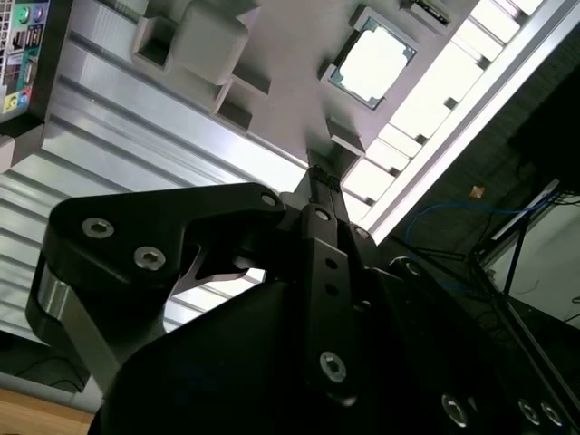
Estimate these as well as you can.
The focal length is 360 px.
Say the depth of the surface at (68,181). Answer: 35.8 centimetres.
If you stretched a string from the surface at (541,291) straight to the surface at (67,247), how long would it be? Answer: 170.1 centimetres.
Between the surface at (509,377) and the surface at (540,69), what's the distance? Answer: 131.2 centimetres.
Would you say the surface at (78,256) sits under 4.1 centimetres away from the camera? Answer: No.
Guess how far the surface at (454,46) is from the lens. Answer: 29.3 centimetres.
From this vantage point, how far off is the surface at (540,69)? Answer: 107.6 centimetres.
Estimate the distance between the camera and the surface at (509,377). Answer: 8.4 centimetres.
